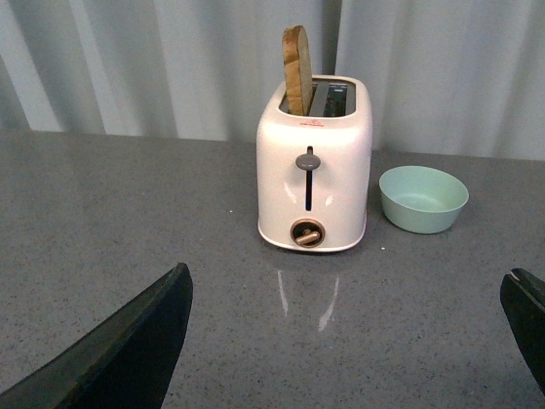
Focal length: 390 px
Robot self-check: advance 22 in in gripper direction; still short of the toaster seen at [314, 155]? no
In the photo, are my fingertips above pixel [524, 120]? no
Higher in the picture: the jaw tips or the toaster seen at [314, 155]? the toaster seen at [314, 155]
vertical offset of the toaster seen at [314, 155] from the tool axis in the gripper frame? down 3.4 in
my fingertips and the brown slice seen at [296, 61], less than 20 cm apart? no
